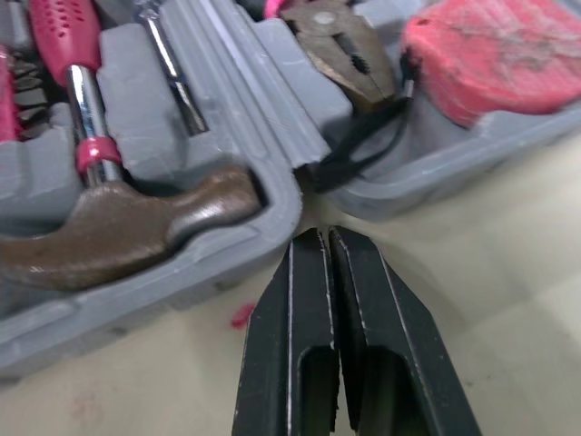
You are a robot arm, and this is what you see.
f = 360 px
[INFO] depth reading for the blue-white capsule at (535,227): No blue-white capsule in view.
